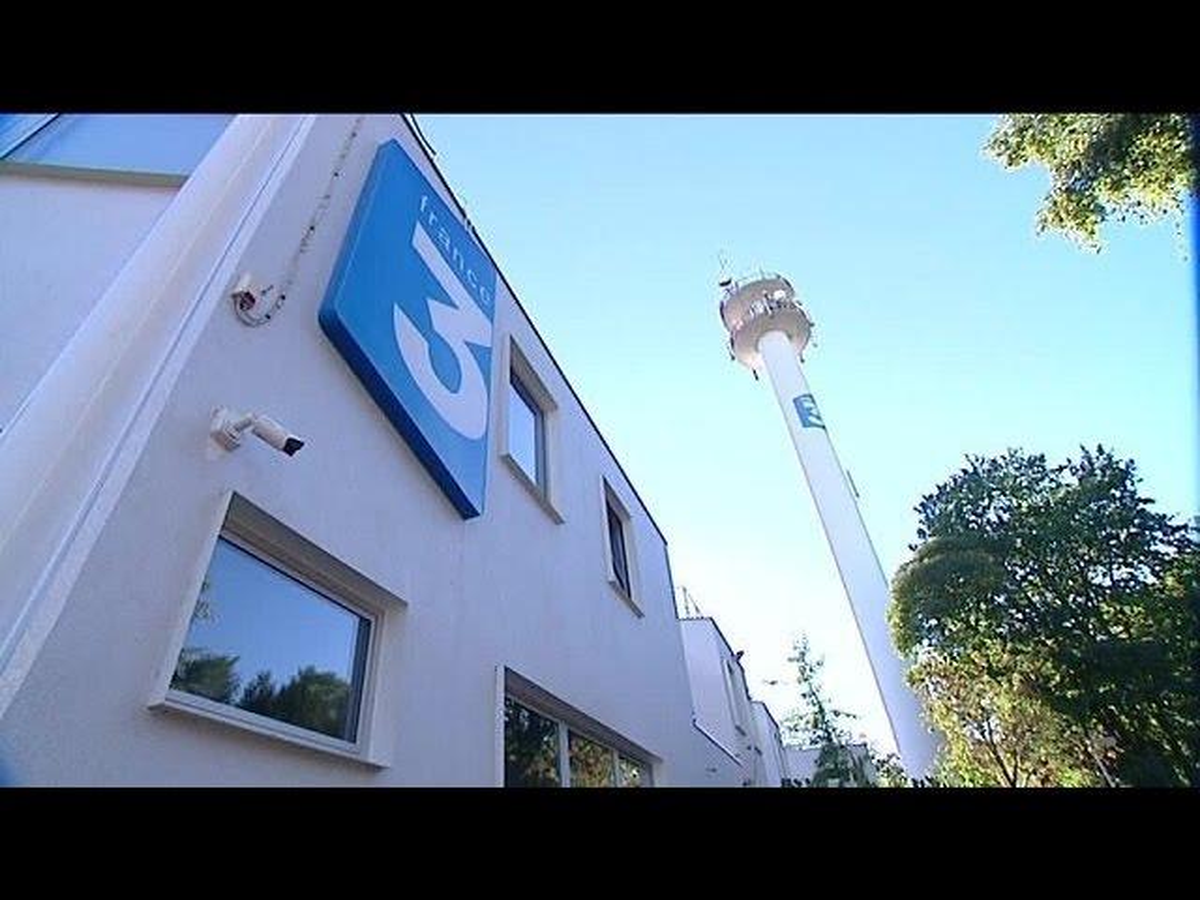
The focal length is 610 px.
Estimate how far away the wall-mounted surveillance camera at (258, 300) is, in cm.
249.6
